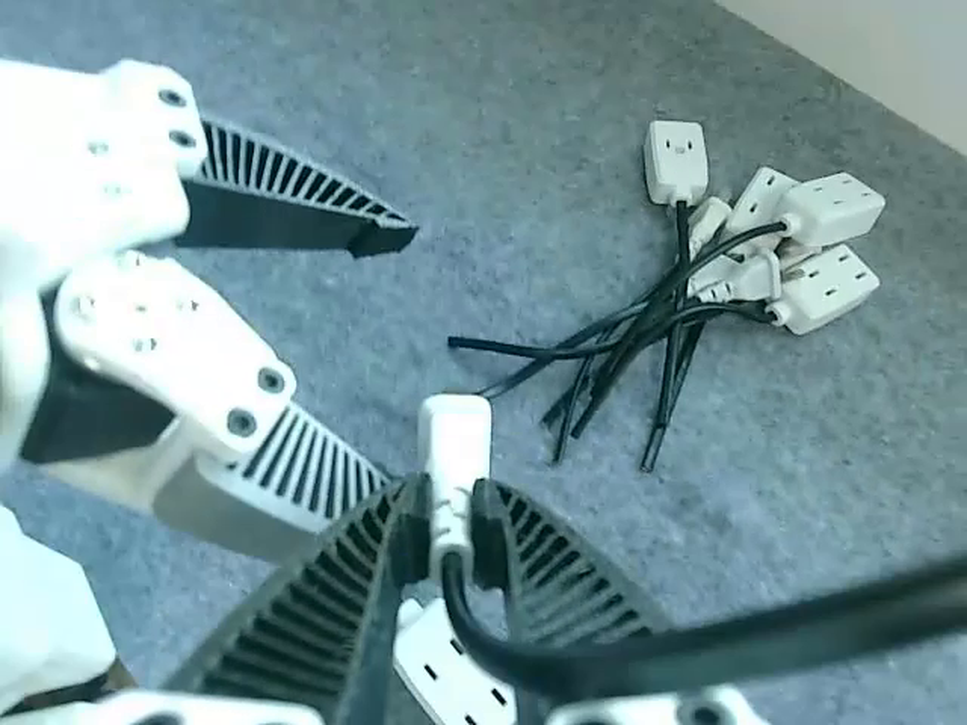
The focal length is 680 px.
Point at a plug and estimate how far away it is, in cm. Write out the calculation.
Pixel: (676, 162)
Edge pixels: (644, 163), (707, 163)
Size in the image = 707 - 644 = 63 px
Physical size ~ 3.2 cm
Distance from the camera = focal length * physical size / size in the image = 680 * 3.2 / 63 = 34.5 cm
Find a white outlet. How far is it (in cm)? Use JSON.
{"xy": [455, 691], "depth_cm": 23.7}
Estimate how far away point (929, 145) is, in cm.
37.7
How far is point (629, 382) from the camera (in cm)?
29.8
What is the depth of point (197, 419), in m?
0.12
